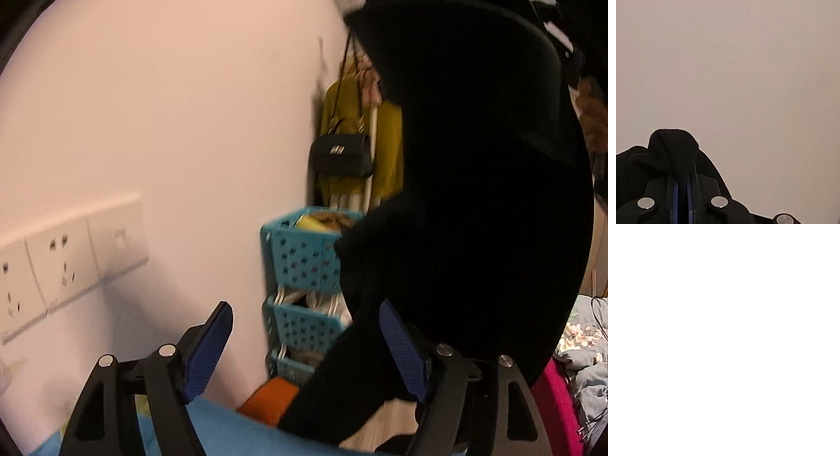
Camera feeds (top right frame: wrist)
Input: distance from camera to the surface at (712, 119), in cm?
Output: Estimated at 50.9 centimetres.
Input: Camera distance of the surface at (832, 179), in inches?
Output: Close to 25.0 inches.
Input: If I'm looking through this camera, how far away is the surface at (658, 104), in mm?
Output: Somewhere near 470 millimetres.
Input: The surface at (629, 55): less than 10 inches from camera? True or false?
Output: False.
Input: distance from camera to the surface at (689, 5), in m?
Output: Estimated at 0.493 metres.
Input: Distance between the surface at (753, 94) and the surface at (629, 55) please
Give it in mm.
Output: 318 millimetres or so.
